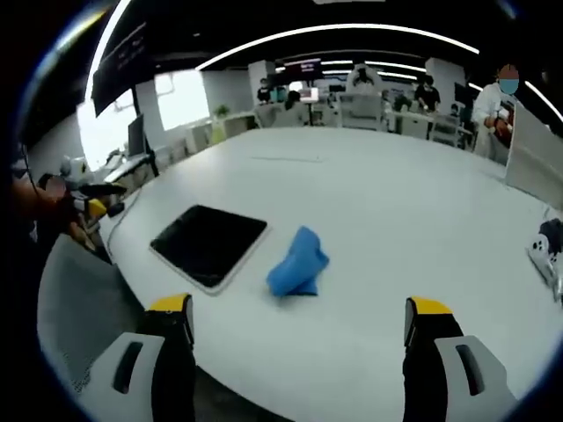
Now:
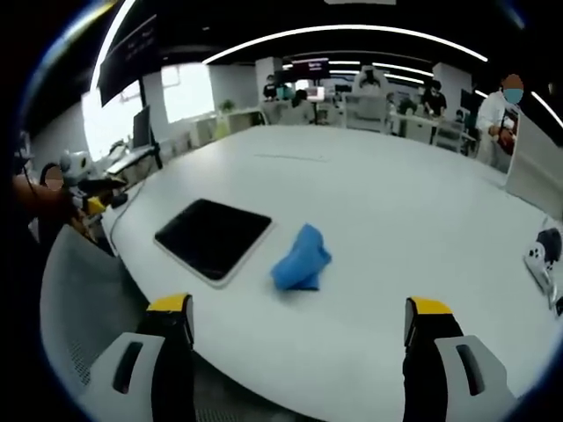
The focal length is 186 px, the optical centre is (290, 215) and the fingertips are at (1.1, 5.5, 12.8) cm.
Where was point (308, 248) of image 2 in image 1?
[305, 251]
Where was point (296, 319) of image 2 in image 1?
[294, 324]
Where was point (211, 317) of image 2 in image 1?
[207, 325]
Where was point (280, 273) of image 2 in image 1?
[276, 279]
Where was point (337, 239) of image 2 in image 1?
[334, 240]
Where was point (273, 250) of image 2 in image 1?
[269, 254]
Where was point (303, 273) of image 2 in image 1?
[300, 278]
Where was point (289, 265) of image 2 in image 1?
[286, 269]
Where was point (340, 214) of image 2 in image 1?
[338, 214]
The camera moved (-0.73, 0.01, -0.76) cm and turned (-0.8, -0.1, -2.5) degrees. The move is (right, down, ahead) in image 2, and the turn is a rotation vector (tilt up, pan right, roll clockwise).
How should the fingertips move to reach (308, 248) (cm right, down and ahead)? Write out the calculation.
Match in image 1: (305, 251)
Lens distortion: small
With the camera's turn undone = (305, 251) rotated by (0.8, 0.1, 2.5) degrees = (304, 249)
Parallax in x = 304 - 308 = -4 px, too small to triangulate
Depth ≈ 24.3 cm
Right of the camera = (x - centre x) × depth / focal length = (308 - 290) × 24.3 / 186 = 2.4 cm
Down from the camera = (y - centre y) × depth / focal length = (248 - 215) × 24.3 / 186 = 4.3 cm
From the fingertips = (right, down, depth) - fingertips = (2.4, 4.3, 24.3) - (1.1, 5.5, 12.8) = (1.3, -1.2, 11.5) cm
Is that point where the fingertips would close? no
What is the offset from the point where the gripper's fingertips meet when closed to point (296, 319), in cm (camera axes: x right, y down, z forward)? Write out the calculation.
Match in image 1: (294, 324)
Lens distortion: too large to triangulate
Depth ≈ 19.3 cm
Right of the camera ≈ 0.7 cm
Down from the camera ≈ 12.3 cm
From the fingertips = (right, down, depth) - fingertips = (0.7, 12.3, 19.3) - (1.1, 5.5, 12.8) = (-0.4, 6.8, 6.5) cm
Is that point where the fingertips would close? no
